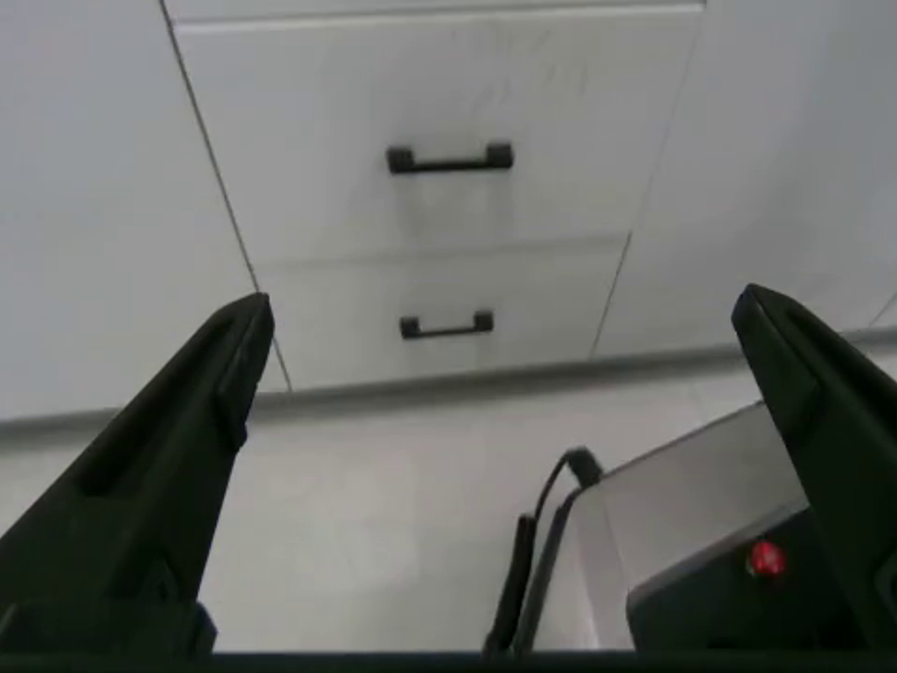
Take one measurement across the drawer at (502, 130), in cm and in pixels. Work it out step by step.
True size ≈ 36.2 cm
Opposite edges: (213, 145), (665, 123)
Size in pixels = √((665 - 213)² + (145 - 123)²) = 453 px
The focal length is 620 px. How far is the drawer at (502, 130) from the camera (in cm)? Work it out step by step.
Depth = focal length · true size / size in pixels = 620 · 36.2 / 453 = 49.5 cm
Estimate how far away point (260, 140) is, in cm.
46.8
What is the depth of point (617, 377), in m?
0.847
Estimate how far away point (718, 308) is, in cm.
72.8
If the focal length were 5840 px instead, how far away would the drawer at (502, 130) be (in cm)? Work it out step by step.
Depth = focal length · true size / size in pixels = 5840 · 36.2 / 453 = 466.7 cm
